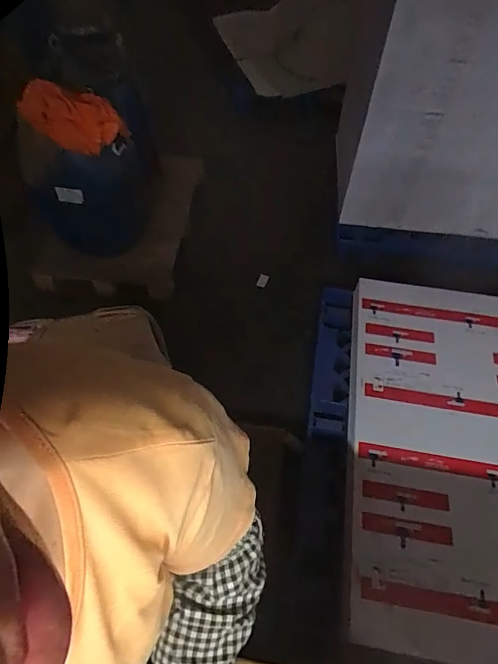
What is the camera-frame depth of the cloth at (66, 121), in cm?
126.8
